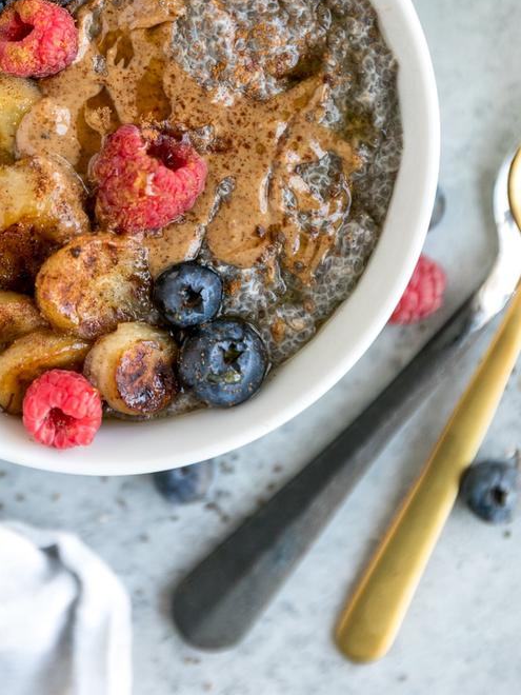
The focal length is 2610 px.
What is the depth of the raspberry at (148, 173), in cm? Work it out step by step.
Edge pixels: (88, 175), (207, 175)
Actual size ≈ 2.7 cm
Size in the image = 207 - 88 = 119 px
Depth = focal length × actual size / size in the image = 2610 × 2.7 / 119 = 59.2 cm
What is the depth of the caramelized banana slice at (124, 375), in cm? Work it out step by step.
Edge pixels: (131, 322), (131, 416)
Actual size ≈ 2.2 cm
Size in the image = 416 - 322 = 94 px
Depth = focal length × actual size / size in the image = 2610 × 2.2 / 94 = 61.1 cm
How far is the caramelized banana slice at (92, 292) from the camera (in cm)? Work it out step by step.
Edge pixels: (34, 285), (150, 285)
Actual size ≈ 2.7 cm
Size in the image = 150 - 34 = 116 px
Depth = focal length × actual size / size in the image = 2610 × 2.7 / 116 = 60.8 cm
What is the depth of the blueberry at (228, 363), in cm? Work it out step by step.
Edge pixels: (177, 362), (268, 362)
Actual size ≈ 2.1 cm
Size in the image = 268 - 177 = 91 px
Depth = focal length × actual size / size in the image = 2610 × 2.1 / 91 = 60.2 cm
